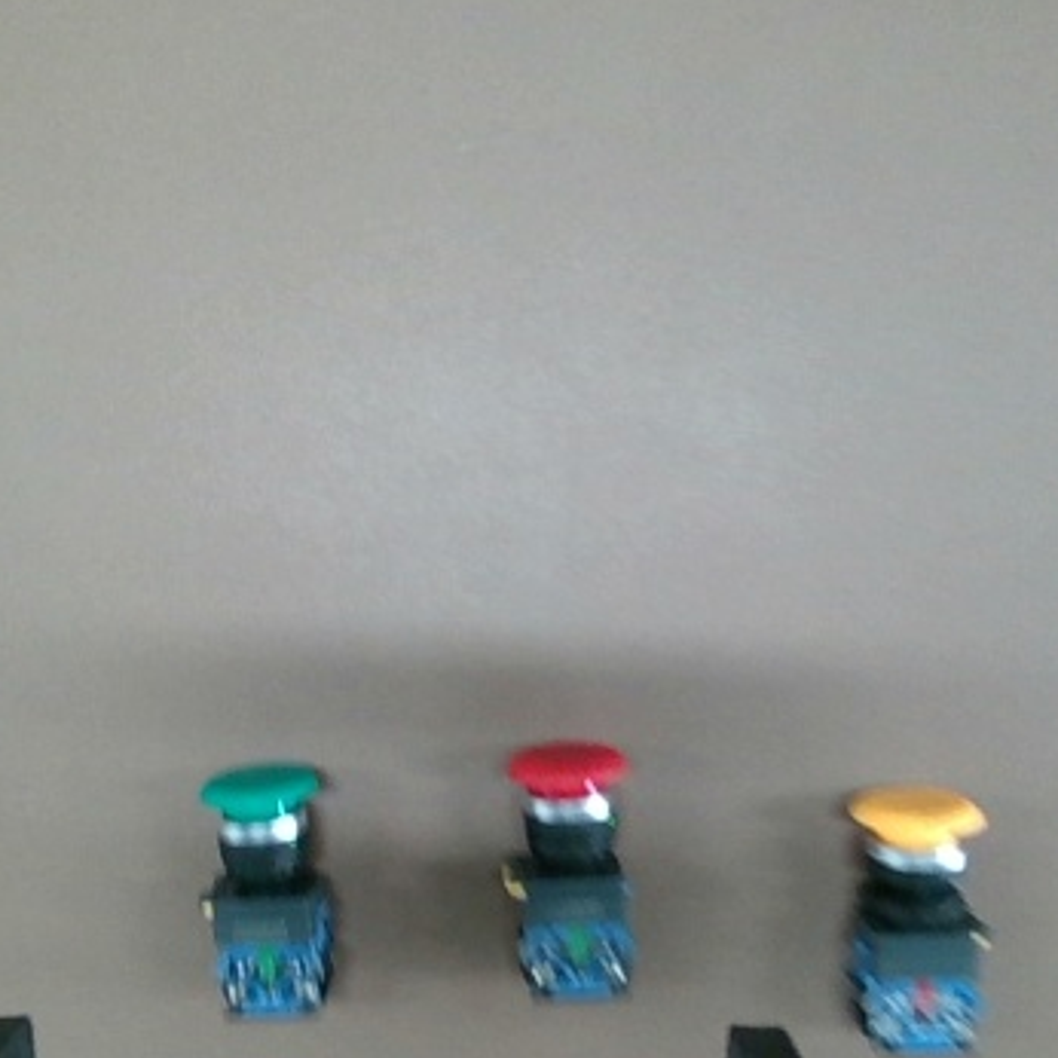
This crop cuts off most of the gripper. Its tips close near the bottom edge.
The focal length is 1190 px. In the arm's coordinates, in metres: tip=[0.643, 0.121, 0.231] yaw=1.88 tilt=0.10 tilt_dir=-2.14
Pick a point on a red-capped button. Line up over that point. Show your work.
Red-capped button: at (554, 772)
Where the gripper would land: (476, 774)
Error right in the picture ≈ 0.027 m
Error up in the picture ≈ 0.005 m
Picture right, in the arm's axes = (cos(yaw), sin(yaw)) = (cos(1.88), sin(1.88)) = (-0.304, 0.953)
Picture up, in the arm's axes = (-sin(yaw), cos(yaw)) = (-0.953, -0.304)
Move = error right × picture right + error up × picture up = 0.027 × (-0.304, 0.953) + 0.005 × (-0.953, -0.304) = (-0.013, 0.024) m
Target = tip + move = (0.643, 0.121) + (-0.013, 0.024) = (0.630, 0.145) m
Length of the move = √((-0.013)² + 0.024²) = 0.027 m
Lined up already (within 0.02 m)? 0.027 ≥ 0.02, so no
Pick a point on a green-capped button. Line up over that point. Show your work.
Green-capped button: at (261, 790)
Where the gripper would land: (476, 774)
Error right in the picture ≈ -0.067 m
Error up in the picture ≈ -0.001 m
Picture right, in the arm's axes = (cos(yaw), sin(yaw)) = (cos(1.88), sin(1.88)) = (-0.304, 0.953)
Picture up, in the arm's axes = (-sin(yaw), cos(yaw)) = (-0.953, -0.304)
Move = error right × picture right + error up × picture up = -0.067 × (-0.304, 0.953) + (-0.001) × (-0.953, -0.304) = (0.021, -0.064) m
Target = tip + move = (0.643, 0.121) + (0.021, -0.064) = (0.664, 0.057) m
Length of the move = √(0.021² + (-0.064)²) = 0.067 m
Lined up already (within 0.02 m)? 0.067 ≥ 0.02, so no
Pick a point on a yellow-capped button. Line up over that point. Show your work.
Yellow-capped button: at (912, 817)
Where the gripper would land: (476, 774)
Error right in the picture ≈ 0.138 m
Error up in the picture ≈ -0.011 m
Picture right, in the arm's axes = (cos(yaw), sin(yaw)) = (cos(1.88), sin(1.88)) = (-0.304, 0.953)
Picture up, in the arm's axes = (-sin(yaw), cos(yaw)) = (-0.953, -0.304)
Move = error right × picture right + error up × picture up = 0.138 × (-0.304, 0.953) + (-0.011) × (-0.953, -0.304) = (-0.031, 0.135) m
Target = tip + move = (0.643, 0.121) + (-0.031, 0.135) = (0.612, 0.256) m
Length of the move = √((-0.031)² + 0.135²) = 0.139 m
Lined up already (within 0.02 m)? 0.139 ≥ 0.02, so no
